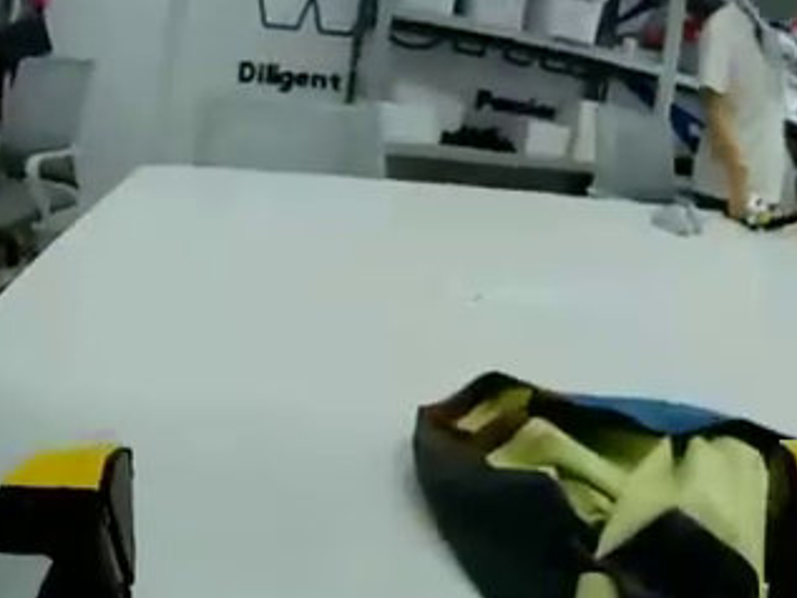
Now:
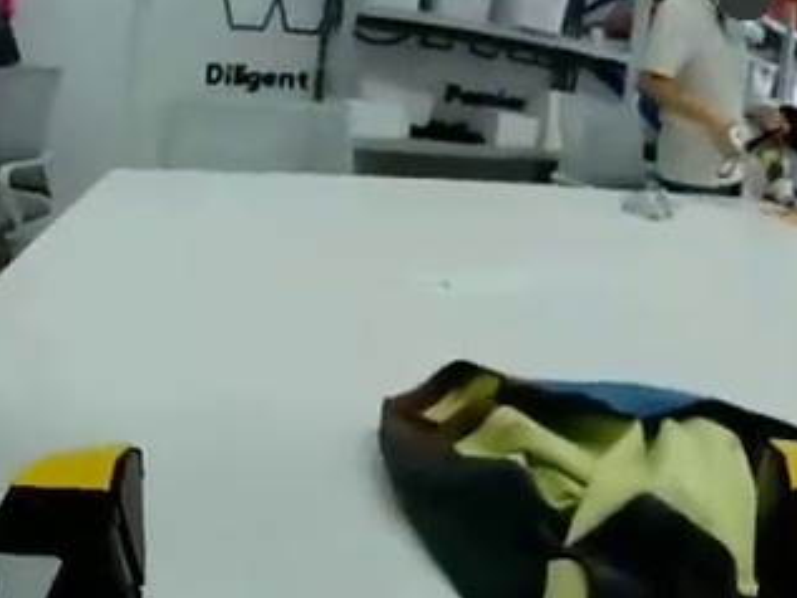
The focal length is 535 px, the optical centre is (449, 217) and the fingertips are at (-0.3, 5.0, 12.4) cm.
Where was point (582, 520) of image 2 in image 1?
[611, 534]
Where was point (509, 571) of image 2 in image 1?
[538, 585]
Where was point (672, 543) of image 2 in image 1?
[701, 562]
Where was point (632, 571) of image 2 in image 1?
[662, 590]
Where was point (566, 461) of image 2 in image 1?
[597, 475]
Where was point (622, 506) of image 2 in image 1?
[651, 521]
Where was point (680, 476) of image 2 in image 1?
[707, 492]
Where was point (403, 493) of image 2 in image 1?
[435, 504]
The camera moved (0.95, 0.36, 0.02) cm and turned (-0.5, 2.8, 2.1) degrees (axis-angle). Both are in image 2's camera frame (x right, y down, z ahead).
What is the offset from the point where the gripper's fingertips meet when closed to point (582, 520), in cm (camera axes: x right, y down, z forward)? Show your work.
Match in image 1: (611, 534)
Lens distortion: too large to triangulate
Depth by eye ≈ 21.9 cm
Right of the camera ≈ 6.3 cm
Down from the camera ≈ 14.4 cm
Offset = (right, down, depth) - fingertips = (6.3, 14.4, 21.9) - (-0.3, 5.0, 12.4) = (6.6, 9.4, 9.5) cm
Would closing now pinch that exact spot? no
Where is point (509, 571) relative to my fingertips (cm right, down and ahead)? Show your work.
Match in image 1: (538, 585)
Lens distortion: too large to triangulate
Depth by eye ≈ 19.9 cm
Right of the camera ≈ 2.7 cm
Down from the camera ≈ 15.8 cm
Offset = (right, down, depth) - fingertips = (2.7, 15.8, 19.9) - (-0.3, 5.0, 12.4) = (3.0, 10.8, 7.5) cm
Would closing now pinch that exact spot? no
